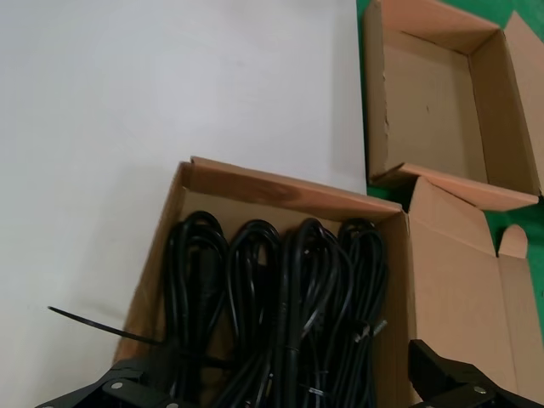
**Question:** Estimate the camera's range to the spot at pixel (x=258, y=192). Tell me briefly.
**Answer:** Estimated at 272 millimeters.

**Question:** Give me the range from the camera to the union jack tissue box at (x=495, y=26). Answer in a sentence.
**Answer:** I'd need a view that shows the union jack tissue box, and this one doesn't.

**Question:** What is the depth value of the spot at pixel (x=316, y=116)? Tell me briefly.
**Answer:** Roughly 352 millimeters from the viewpoint.

**Question:** Point to any box.
**Answer:** (x=280, y=191)

